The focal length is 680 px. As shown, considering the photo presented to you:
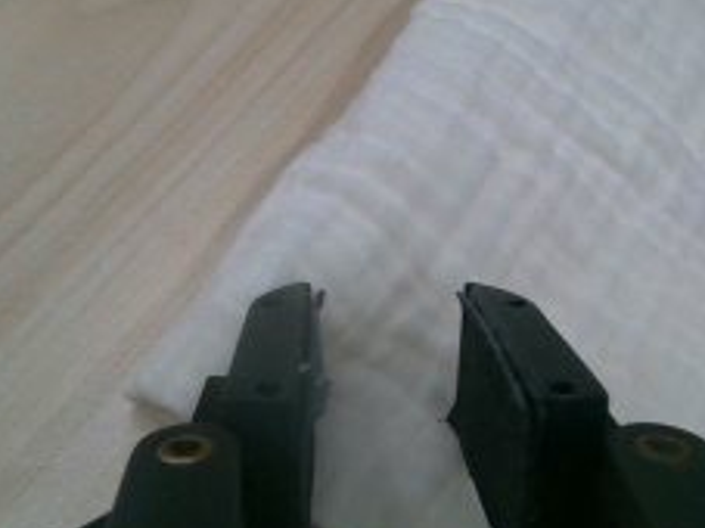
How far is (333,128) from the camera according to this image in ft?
0.468

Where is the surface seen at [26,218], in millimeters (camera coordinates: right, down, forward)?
(-59, -8, 120)

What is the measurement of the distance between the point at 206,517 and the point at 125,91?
0.339 ft

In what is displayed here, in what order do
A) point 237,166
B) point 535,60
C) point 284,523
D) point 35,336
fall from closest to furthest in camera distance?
point 284,523 → point 35,336 → point 237,166 → point 535,60

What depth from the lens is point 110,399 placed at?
109mm

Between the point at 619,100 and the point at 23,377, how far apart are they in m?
0.139

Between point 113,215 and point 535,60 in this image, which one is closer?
point 113,215

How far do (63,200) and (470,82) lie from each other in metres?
0.088

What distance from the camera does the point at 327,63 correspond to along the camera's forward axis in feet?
0.497

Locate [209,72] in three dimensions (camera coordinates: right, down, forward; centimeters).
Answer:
(-3.0, -4.0, 14.4)

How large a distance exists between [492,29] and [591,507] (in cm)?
11.8

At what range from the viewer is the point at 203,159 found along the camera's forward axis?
134mm

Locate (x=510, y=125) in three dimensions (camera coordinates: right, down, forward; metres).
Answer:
(0.034, -0.030, 0.149)

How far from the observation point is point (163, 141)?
13.4 cm

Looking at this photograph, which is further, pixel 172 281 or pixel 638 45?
pixel 638 45

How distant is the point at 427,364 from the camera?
0.103 meters

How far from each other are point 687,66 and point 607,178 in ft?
0.146

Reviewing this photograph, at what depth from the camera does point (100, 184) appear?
0.127 m

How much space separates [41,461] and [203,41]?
92 millimetres

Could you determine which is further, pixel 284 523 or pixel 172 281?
pixel 172 281

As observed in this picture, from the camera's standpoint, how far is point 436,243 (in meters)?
0.126

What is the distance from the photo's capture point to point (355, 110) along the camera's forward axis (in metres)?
0.145

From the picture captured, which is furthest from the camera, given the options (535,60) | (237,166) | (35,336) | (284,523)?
(535,60)
